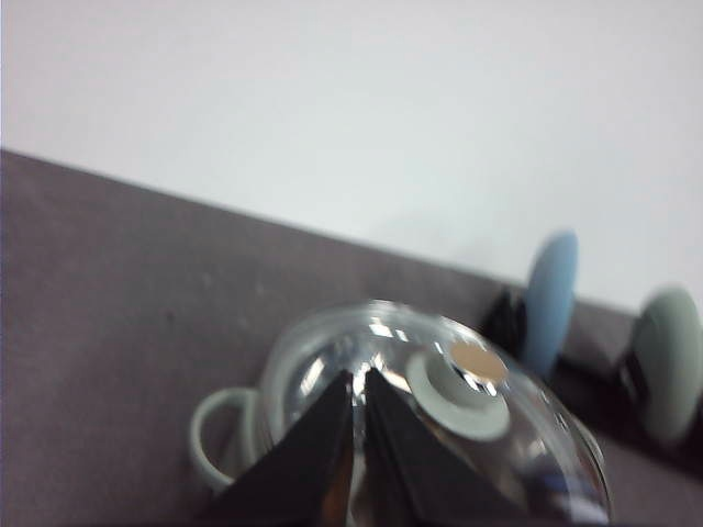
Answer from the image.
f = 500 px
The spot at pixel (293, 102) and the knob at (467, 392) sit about 545 mm from each other.
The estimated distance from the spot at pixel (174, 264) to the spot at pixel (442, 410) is 436 mm.
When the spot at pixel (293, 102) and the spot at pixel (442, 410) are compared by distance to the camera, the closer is the spot at pixel (442, 410).
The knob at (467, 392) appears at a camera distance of 295 mm.
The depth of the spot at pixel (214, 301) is 586 mm.
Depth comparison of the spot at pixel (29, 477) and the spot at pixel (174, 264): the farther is the spot at pixel (174, 264).
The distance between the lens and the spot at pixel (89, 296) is 517 mm.
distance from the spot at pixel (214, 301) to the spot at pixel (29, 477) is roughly 265 mm
